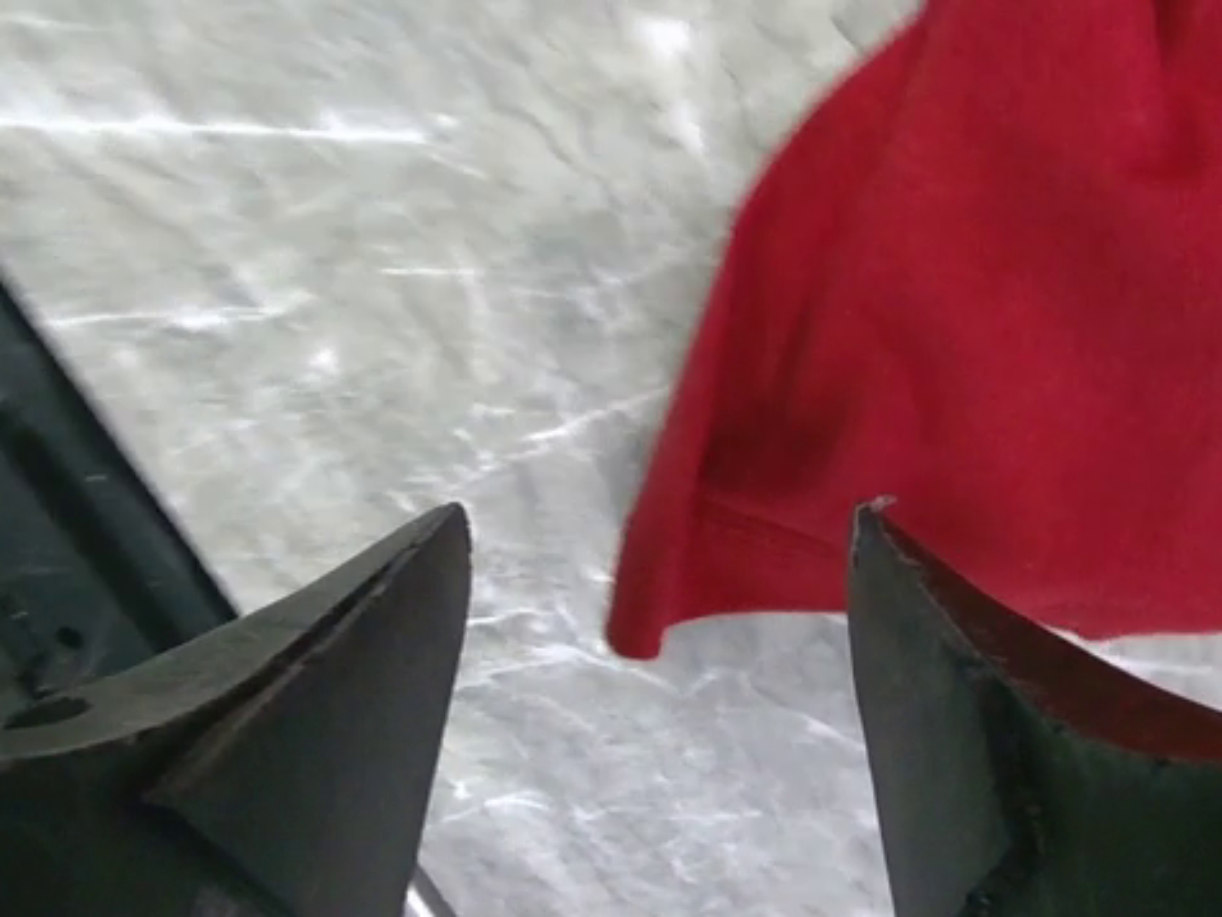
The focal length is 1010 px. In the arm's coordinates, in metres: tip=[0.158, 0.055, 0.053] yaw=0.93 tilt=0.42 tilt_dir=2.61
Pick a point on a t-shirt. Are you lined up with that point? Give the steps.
T-shirt: at (1131, 257)
Spot straight below the gripper: (671, 414)
Error right in the image ≈ 0.076 m
Error up in the image ≈ 0.030 m
Image right, in the arm's axes = (cos(yaw), sin(yaw)) = (cos(0.93), sin(0.93)) = (0.598, 0.802)
Image up, in the arm's axes = (-sin(yaw), cos(yaw)) = (-0.802, 0.598)
Move = error right · image right + error up · image up = 0.076 · (0.598, 0.802) + 0.030 · (-0.802, 0.598) = (0.021, 0.079) m
New position = tip + move = (0.158, 0.055) + (0.021, 0.079) = (0.179, 0.134) m
Distance to move = √(0.021² + 0.079²) = 0.082 m
Lined up (within 0.02 m)? 0.082 ≥ 0.02, so no
